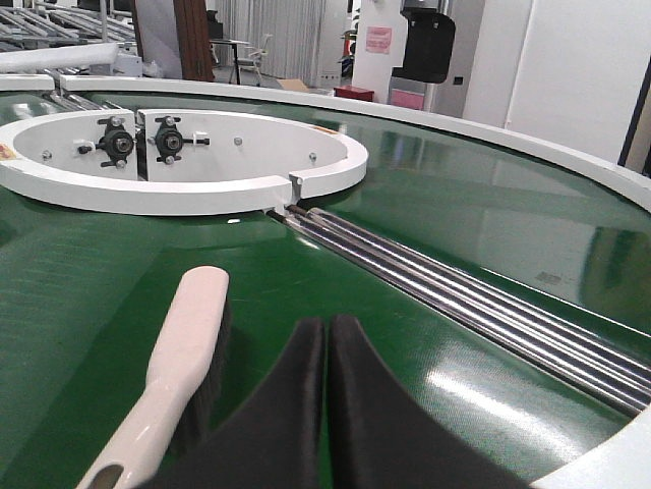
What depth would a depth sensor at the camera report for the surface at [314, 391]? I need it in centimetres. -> 8.9 cm.
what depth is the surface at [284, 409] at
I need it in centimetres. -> 7.8 cm.
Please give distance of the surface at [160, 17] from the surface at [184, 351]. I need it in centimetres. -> 210.6 cm.
